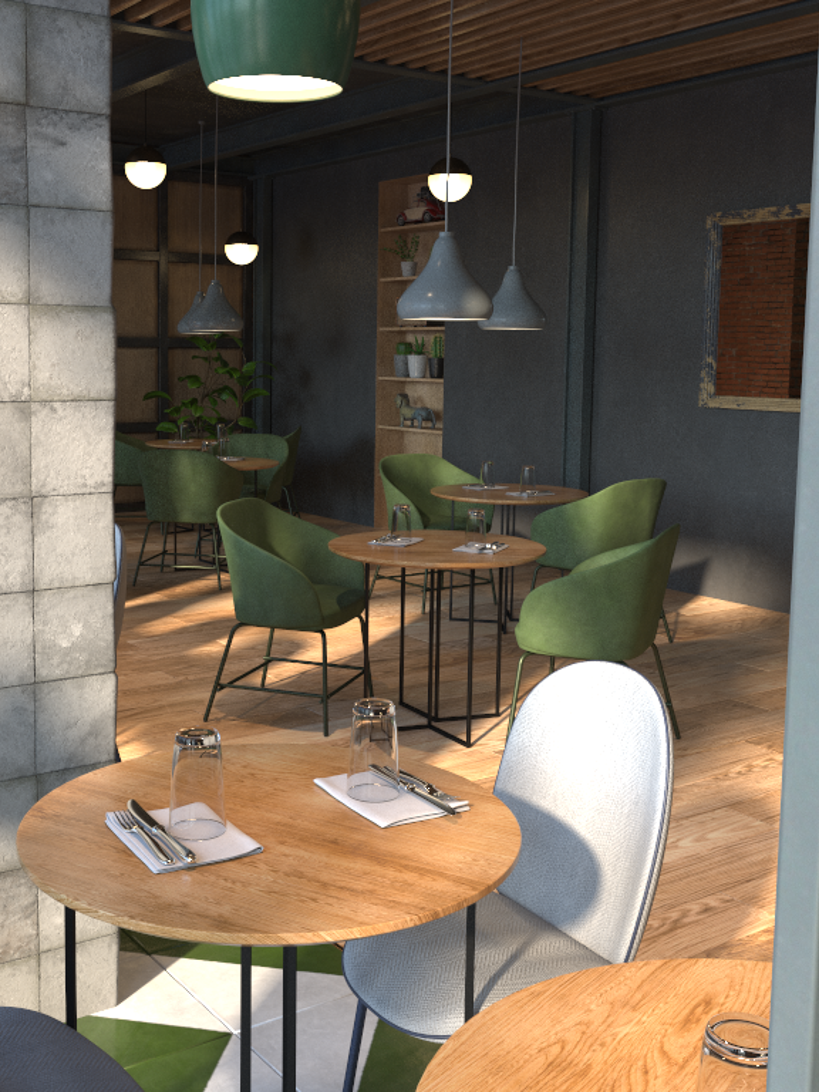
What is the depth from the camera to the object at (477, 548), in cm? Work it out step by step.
Edge pixels: (454, 547), (506, 549)
Real span parallel to the image plane ≈ 18.9 cm
Apparent span = √((506 - 454)² + (549 - 547)²) = 52 px
Focal length ≈ 1260 px
Depth = focal length × real span / apparent span = 1260 × 18.9 / 52 = 458.0 cm
